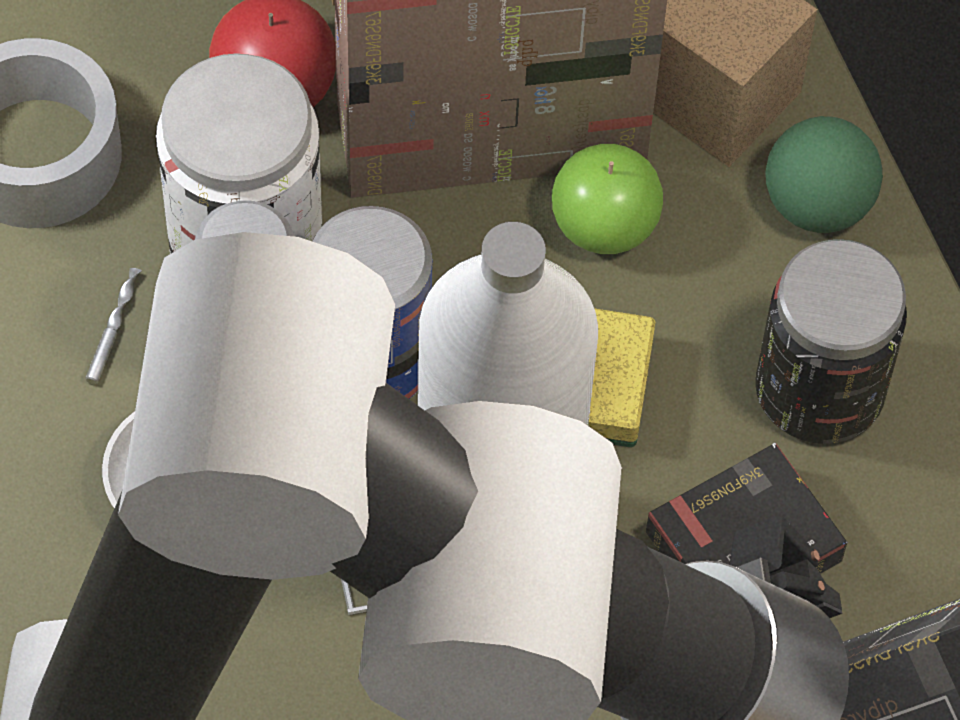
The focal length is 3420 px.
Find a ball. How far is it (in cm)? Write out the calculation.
Location: (824, 174)
Endpoints: (782, 134), (864, 215)
Span in the image = √((864 − 782)² + (215 − 134)²) = 115 px
Physical span ≈ 6.5 cm
Distance from the camera = focal length × physical span / span in the image = 3420 × 6.5 / 115 = 193.3 cm
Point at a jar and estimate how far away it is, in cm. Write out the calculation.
Location: (238, 145)
Endpoints: (159, 157), (318, 143)
Span in the image = √((318 − 159)² + (157 − 143)²) = 160 px
Physical span ≈ 8.6 cm
Distance from the camera = focal length × physical span / span in the image = 3420 × 8.6 / 160 = 183.8 cm
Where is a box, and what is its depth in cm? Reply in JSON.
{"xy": [731, 68], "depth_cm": 192.4}
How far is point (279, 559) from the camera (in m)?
1.315
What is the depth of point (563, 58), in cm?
188.2
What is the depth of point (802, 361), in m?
1.835
